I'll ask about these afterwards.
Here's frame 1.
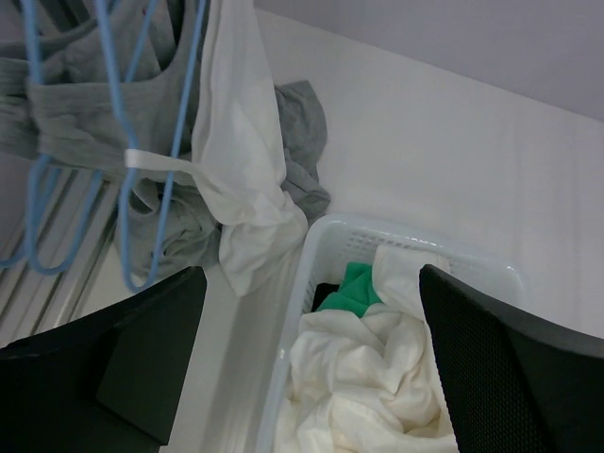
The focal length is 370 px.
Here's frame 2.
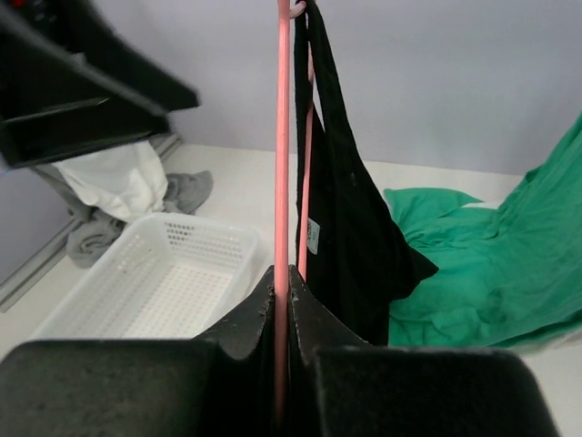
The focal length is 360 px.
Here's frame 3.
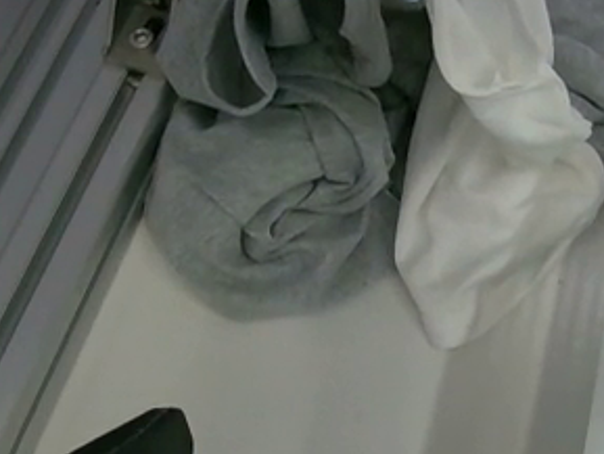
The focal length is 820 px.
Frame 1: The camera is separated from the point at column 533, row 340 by 7.5 cm.
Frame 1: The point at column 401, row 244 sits 41.1 cm from the camera.
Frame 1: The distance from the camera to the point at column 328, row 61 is 59.5 cm.
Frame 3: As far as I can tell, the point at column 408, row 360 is 40.5 cm from the camera.
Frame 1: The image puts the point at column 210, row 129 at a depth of 28.9 cm.
